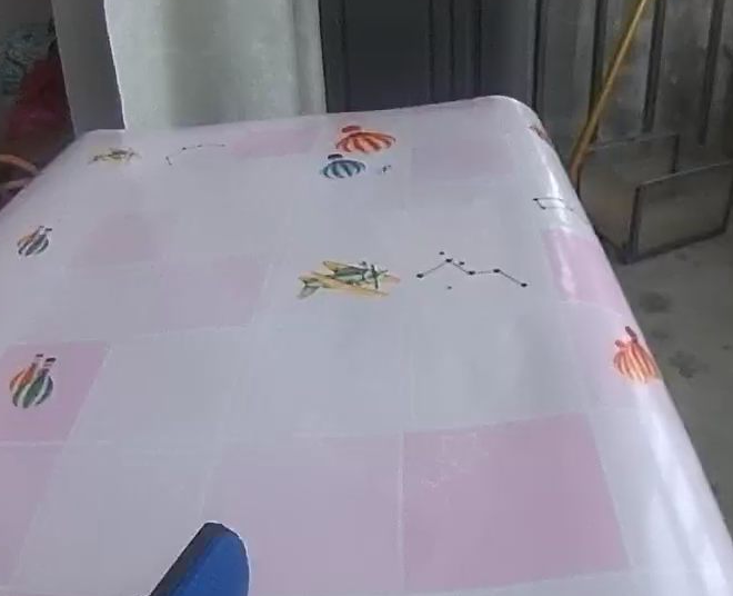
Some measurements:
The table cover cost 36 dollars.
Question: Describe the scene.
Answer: A table covered with a shiny pink and white checked cloth fills most of the view, printed with balloons, planes and dotted line patterns. A blue object pokes in at the bottom edge. Behind the table are a pale hanging cloth or curtain, dark panels, a yellow pole and a bare grey floor.

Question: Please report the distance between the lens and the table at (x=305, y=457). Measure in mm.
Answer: Around 321mm

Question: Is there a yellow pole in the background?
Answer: Yes, at the upper right.

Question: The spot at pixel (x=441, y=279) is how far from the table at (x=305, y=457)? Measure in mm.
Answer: Around 166mm

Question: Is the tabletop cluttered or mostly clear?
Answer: The tabletop is mostly clear.

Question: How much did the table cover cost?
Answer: The table cover cost 36 dollars.

